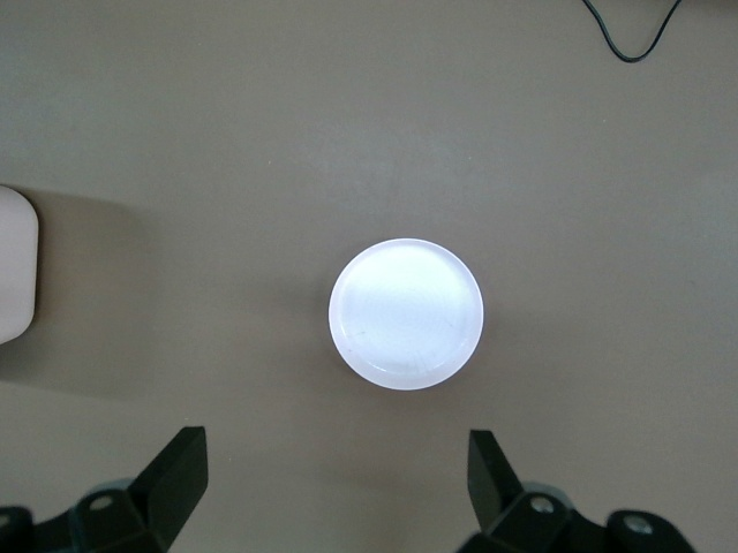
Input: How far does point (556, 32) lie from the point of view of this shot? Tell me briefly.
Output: Close to 508 mm.
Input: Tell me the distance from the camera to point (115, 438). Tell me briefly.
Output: Somewhere near 591 mm.
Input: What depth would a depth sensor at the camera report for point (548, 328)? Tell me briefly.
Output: Roughly 546 mm.
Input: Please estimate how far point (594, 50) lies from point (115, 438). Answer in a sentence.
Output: They're about 769 mm apart.
